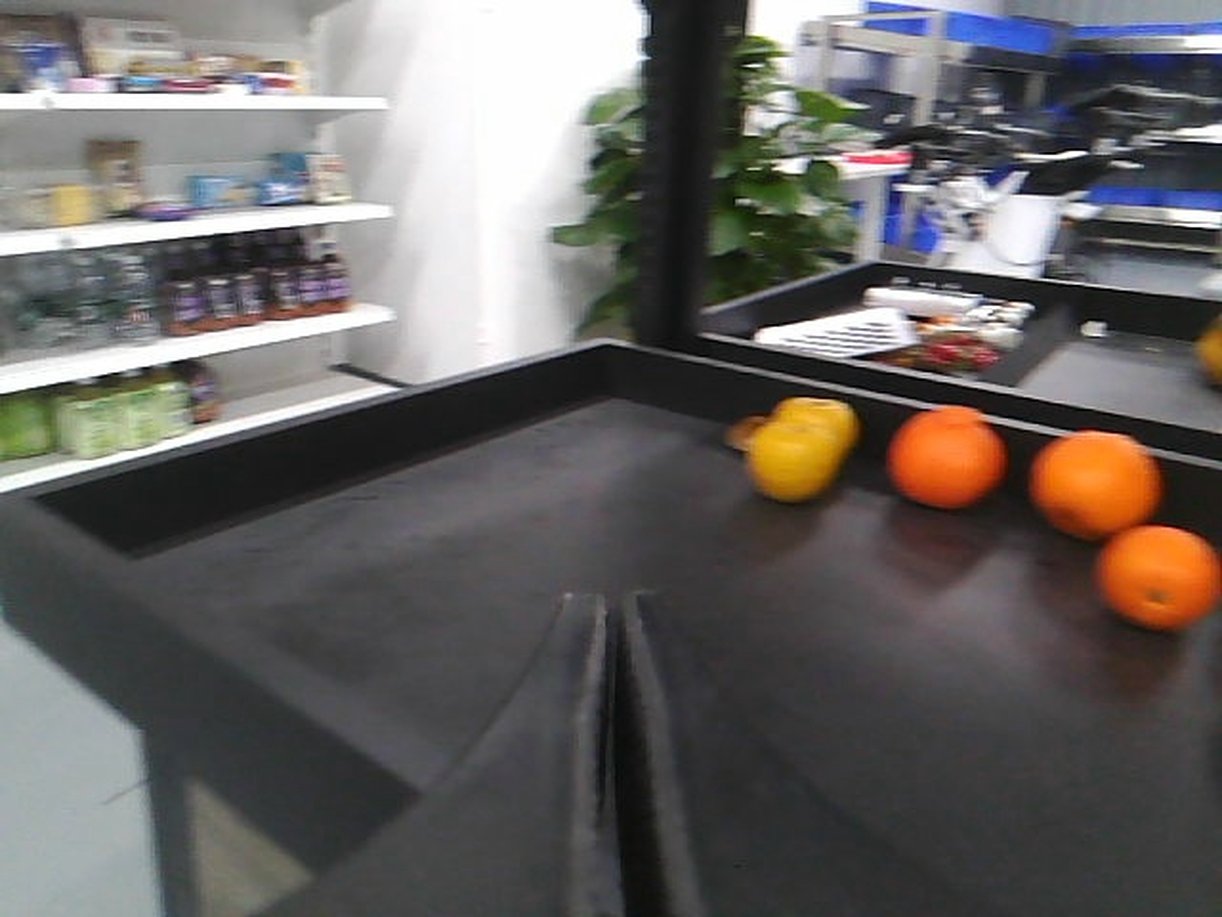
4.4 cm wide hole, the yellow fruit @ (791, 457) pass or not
No.
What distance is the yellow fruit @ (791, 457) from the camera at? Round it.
87 cm.
